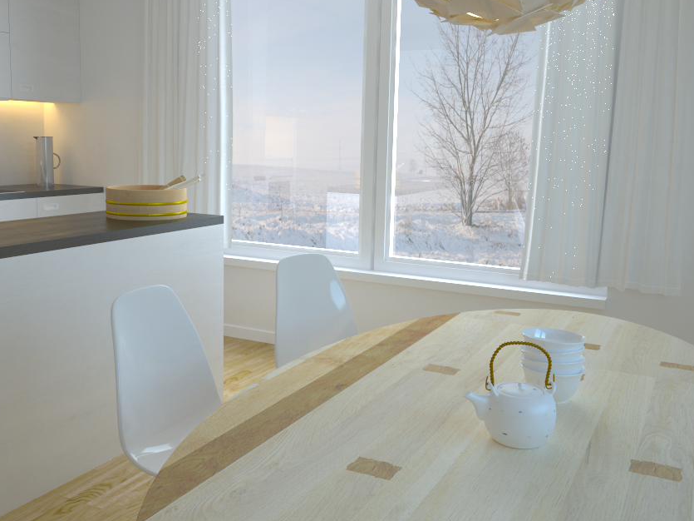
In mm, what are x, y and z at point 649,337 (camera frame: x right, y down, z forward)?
(974, 247, 2400)

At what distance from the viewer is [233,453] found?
145 cm

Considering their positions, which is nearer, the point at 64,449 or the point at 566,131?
the point at 64,449

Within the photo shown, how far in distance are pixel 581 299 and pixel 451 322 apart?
159 cm

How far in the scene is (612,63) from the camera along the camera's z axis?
360 centimetres

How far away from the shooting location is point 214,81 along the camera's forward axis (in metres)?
4.68

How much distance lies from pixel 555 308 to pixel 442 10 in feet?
8.60

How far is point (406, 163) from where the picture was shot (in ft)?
14.2

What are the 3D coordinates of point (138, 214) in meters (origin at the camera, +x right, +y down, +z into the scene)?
(-0.95, -0.21, 3.32)

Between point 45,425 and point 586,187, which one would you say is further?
point 586,187

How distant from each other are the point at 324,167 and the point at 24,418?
2.48m

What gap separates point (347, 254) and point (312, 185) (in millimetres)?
492

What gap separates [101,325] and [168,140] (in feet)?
7.30

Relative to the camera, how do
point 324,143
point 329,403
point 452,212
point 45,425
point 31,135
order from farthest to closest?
point 31,135, point 324,143, point 452,212, point 45,425, point 329,403

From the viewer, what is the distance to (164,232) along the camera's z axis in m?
3.22

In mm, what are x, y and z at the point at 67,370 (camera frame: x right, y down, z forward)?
(-1064, 419, 2796)

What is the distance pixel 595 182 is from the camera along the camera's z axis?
3.70 m

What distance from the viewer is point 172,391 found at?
217 cm

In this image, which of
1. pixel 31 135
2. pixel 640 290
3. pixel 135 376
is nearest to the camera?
pixel 135 376

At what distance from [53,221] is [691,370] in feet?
8.36

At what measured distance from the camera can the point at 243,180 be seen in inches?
191

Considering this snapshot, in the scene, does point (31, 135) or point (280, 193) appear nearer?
point (280, 193)

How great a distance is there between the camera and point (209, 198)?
15.6ft
